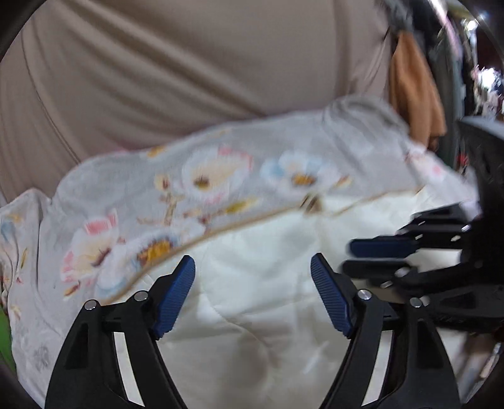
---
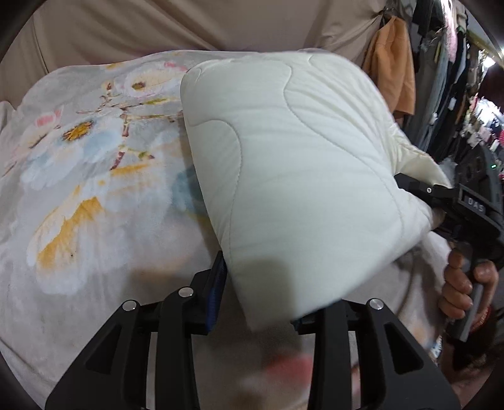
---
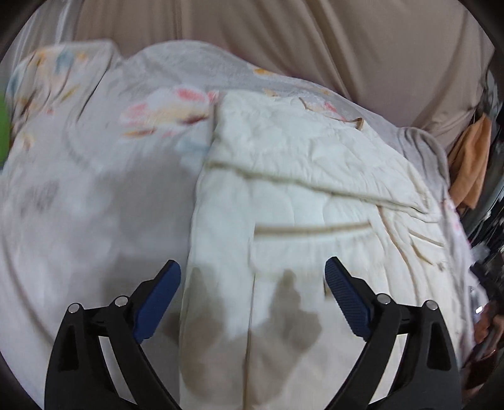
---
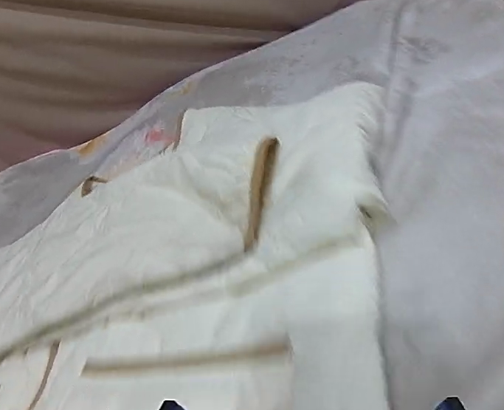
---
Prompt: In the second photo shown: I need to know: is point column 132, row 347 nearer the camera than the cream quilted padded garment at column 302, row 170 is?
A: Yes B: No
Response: A

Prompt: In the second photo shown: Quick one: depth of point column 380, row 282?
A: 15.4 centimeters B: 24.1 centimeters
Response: A

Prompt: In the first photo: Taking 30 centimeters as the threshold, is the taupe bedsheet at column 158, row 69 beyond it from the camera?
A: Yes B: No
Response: A

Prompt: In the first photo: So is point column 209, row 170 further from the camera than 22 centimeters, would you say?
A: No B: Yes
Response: B

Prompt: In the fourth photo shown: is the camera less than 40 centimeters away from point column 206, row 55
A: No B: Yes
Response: A

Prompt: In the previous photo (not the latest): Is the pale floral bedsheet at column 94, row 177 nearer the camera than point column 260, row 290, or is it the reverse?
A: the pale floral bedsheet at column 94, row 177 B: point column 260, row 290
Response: B

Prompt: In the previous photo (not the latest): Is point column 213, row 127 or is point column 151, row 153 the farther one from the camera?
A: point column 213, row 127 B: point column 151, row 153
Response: A

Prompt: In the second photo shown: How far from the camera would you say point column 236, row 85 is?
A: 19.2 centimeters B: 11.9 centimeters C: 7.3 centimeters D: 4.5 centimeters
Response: B

